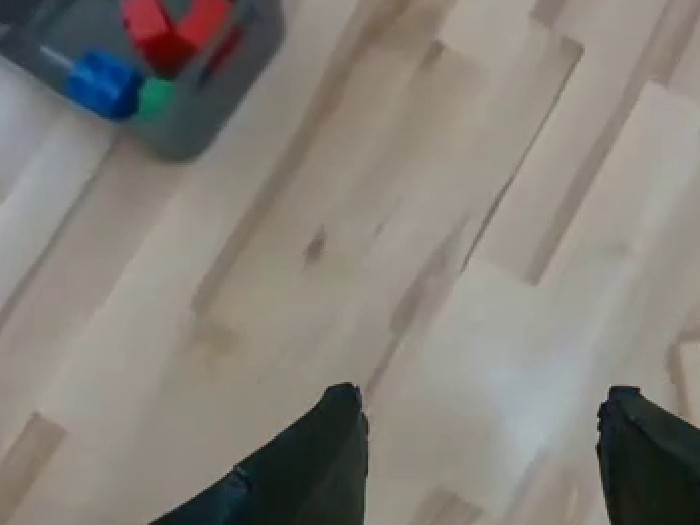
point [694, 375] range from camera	36 cm.
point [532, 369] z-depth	37 cm.
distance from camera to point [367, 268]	39 cm.
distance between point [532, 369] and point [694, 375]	10 cm.
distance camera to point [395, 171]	41 cm.
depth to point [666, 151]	39 cm.
